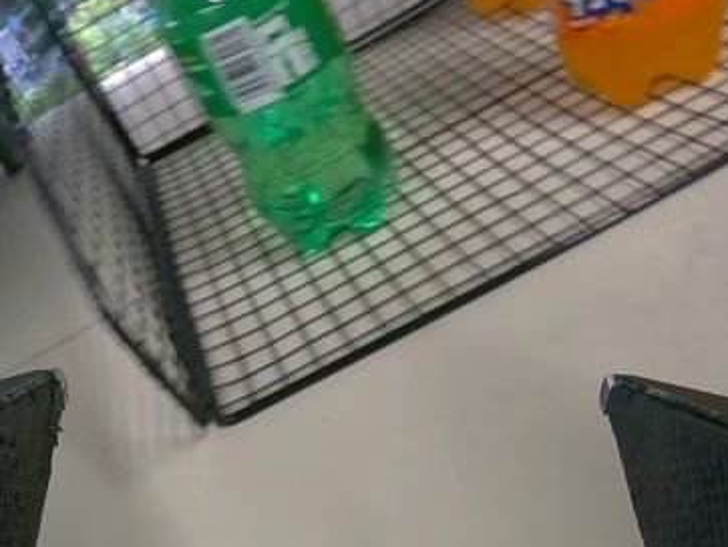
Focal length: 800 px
Guess how far the spot at pixel (348, 188) is from the lens. (Unit: cm) Reply in plain English. About 32.0 cm.
Estimate how far from the lens the spot at pixel (602, 228) is. (Unit: cm) Reply in plain English. I'd estimate 26.6 cm.
The spot at pixel (290, 487) or the spot at pixel (471, 49), which one's closer? Reply in plain English. The spot at pixel (290, 487) is closest.
Quick one: the spot at pixel (517, 312) or the spot at pixel (334, 519), which is farther out from the camera? Reply in plain English. That's the spot at pixel (517, 312).
Tell me how far it is between the spot at pixel (348, 188) and the spot at pixel (290, 487). (Unit: cm) Reply in plain English. Approximately 13.7 cm.
